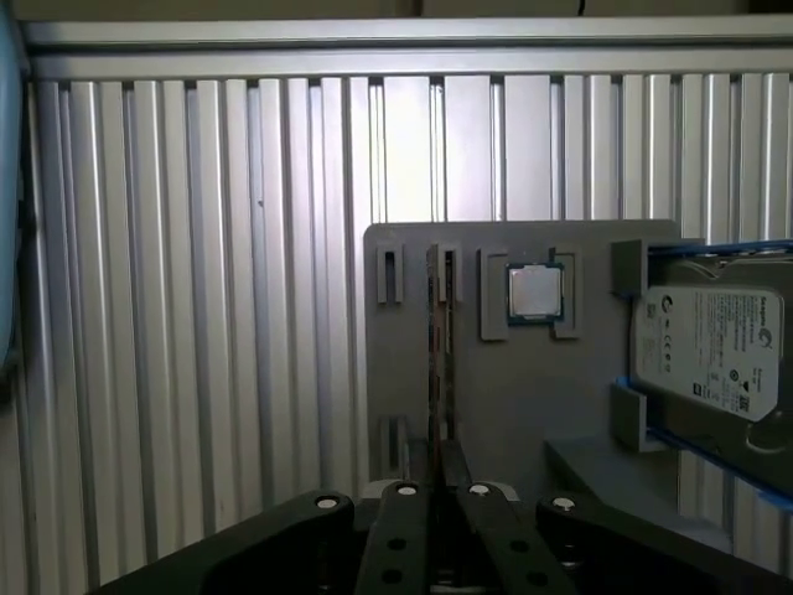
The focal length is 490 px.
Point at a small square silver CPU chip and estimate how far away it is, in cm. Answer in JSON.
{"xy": [535, 284], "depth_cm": 30.3}
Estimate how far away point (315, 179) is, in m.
0.316
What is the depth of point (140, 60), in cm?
31.0
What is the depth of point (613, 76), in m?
0.320
